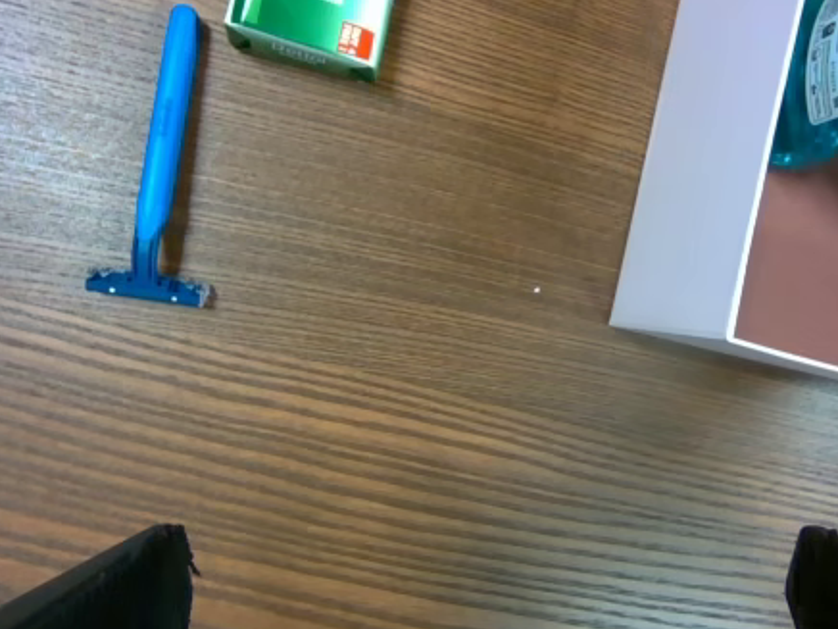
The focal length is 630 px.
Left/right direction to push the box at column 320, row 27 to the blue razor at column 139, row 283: left.
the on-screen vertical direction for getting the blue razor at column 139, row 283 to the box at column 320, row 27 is up
